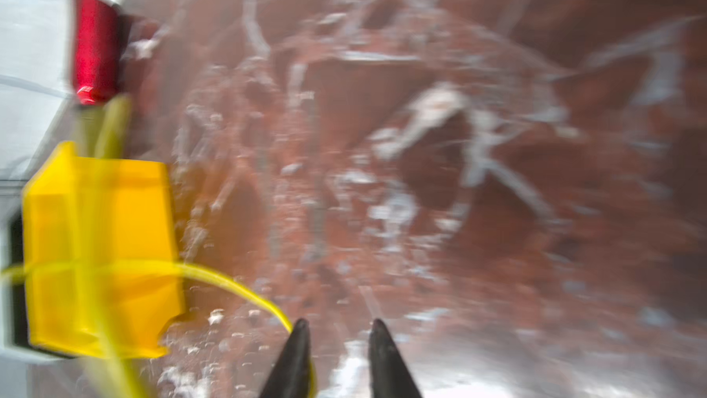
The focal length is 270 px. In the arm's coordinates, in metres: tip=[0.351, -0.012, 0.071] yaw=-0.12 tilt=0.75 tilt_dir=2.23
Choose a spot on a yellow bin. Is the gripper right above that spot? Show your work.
Yellow bin: pixel (145, 299)
Where the gripper would land: (396, 279)
Offset right in the picture ≈ -0.210 m
Offset up in the picture ≈ -0.040 m
Picture right, in the arm's axes = (cos(yaw), sin(yaw)) = (cos(-0.12), sin(-0.12)) = (0.993, -0.120)
Picture up, in the arm's axes = (-sin(yaw), cos(yaw)) = (0.120, 0.993)
Move = offset right × picture right + offset up × picture up = -0.210 × (0.993, -0.120) + (-0.040) × (0.120, 0.993) = (-0.213, -0.015) m
Goal = tip + move = (0.351, -0.012) + (-0.213, -0.015) = (0.138, -0.027) m
Length of the move = √((-0.213)² + (-0.015)²) = 0.214 m
Lined up (within 0.02 m)? 0.214 ≥ 0.02, so no
